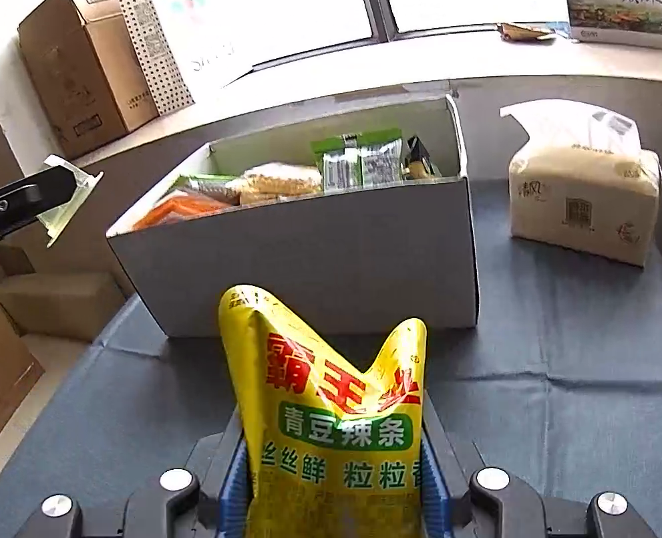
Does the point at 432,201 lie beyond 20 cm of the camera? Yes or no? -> yes
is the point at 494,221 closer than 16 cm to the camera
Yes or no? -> no
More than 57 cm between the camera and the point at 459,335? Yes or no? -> no
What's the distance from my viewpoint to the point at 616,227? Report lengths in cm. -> Estimated at 28.1 cm.
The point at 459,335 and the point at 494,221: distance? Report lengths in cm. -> approx 16.1 cm
